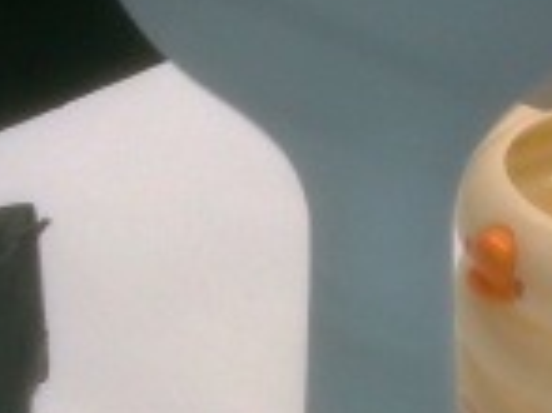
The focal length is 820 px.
### Please determine how far apart the brush handle near <381, 366> and the spot at <523, 287> are.
A: 13 mm
B: 130 mm
C: 60 mm
D: 28 mm
B

### Is the separation between the spot at <223, 65> and the camera under 60 mm?
A: No
B: Yes
A

### How far from the spot at <272, 388> is the spot at <362, 140>?
A: 230 mm
B: 328 mm
C: 467 mm
D: 162 mm
A

